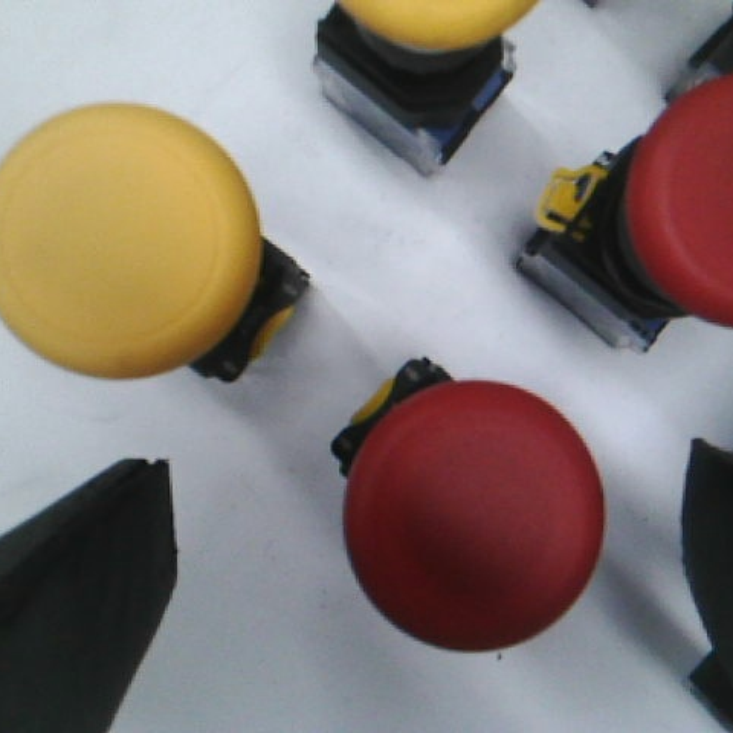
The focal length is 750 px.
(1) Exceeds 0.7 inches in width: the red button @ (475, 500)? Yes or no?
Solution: yes
